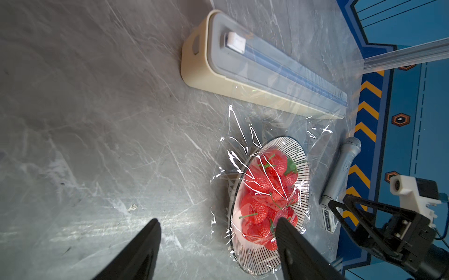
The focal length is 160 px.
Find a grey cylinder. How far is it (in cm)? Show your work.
Location: (349, 150)
Edges: (322, 206), (356, 137)
Size in the image = √((356 − 322)² + (206 − 137)²) = 77 px
True size ≈ 22.7 cm
Depth = focal length × true size / size in the image = 160 × 22.7 / 77 = 47.2 cm
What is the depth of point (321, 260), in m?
0.064
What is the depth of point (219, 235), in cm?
23.0
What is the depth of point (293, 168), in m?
0.259
